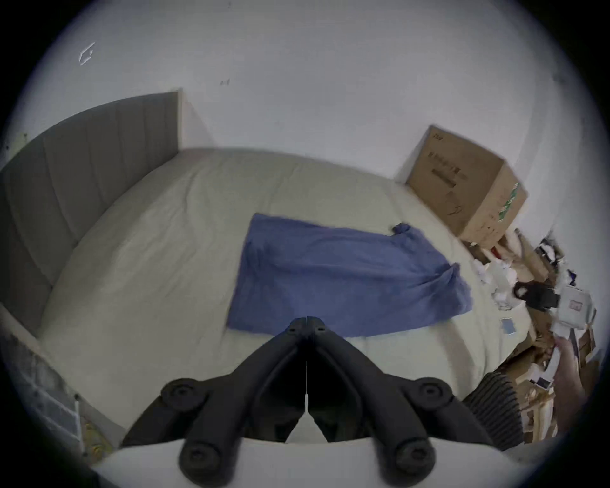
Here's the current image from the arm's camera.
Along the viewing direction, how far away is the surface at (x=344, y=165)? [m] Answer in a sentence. From where the picture was taken, the surface at (x=344, y=165) is about 1.040 m away.
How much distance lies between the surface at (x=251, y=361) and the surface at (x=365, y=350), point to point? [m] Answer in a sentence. The real-world distance between the surface at (x=251, y=361) and the surface at (x=365, y=350) is approximately 0.271 m.
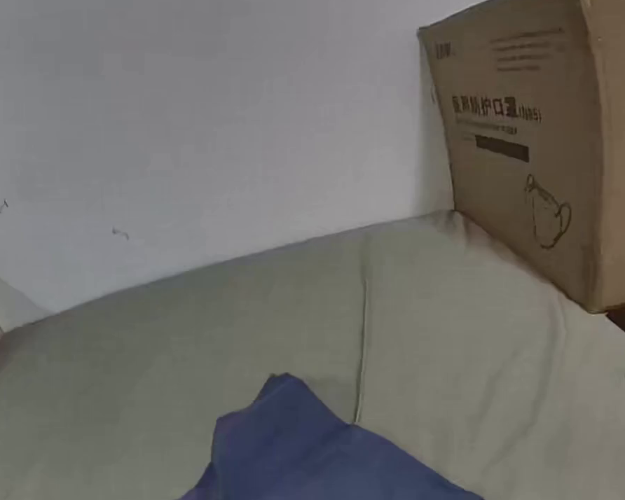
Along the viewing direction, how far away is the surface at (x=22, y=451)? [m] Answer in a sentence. From where the picture was taken, the surface at (x=22, y=451) is about 0.458 m away.
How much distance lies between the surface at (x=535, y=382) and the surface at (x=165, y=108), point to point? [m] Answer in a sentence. The real-world distance between the surface at (x=535, y=382) and the surface at (x=165, y=108) is approximately 0.975 m.
